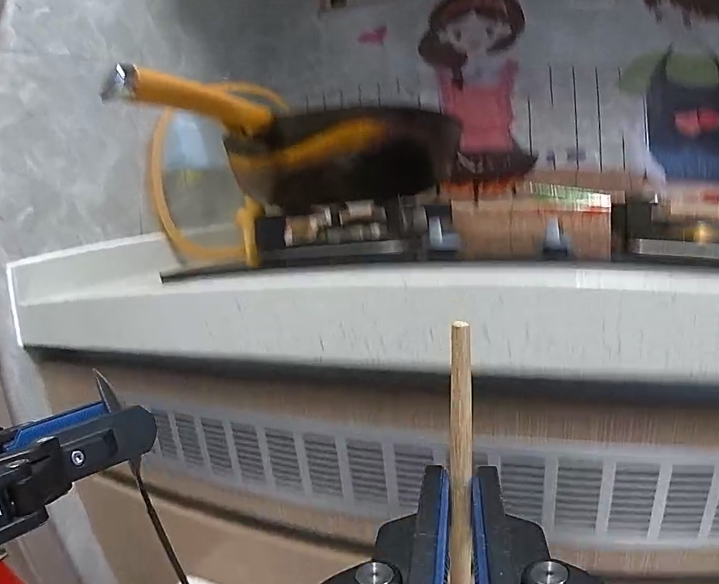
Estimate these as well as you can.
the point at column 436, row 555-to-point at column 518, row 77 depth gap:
67 centimetres
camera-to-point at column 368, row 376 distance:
32 centimetres
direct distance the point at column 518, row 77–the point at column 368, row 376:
67 centimetres
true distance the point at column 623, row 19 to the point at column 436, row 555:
89 centimetres
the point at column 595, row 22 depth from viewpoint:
67 centimetres
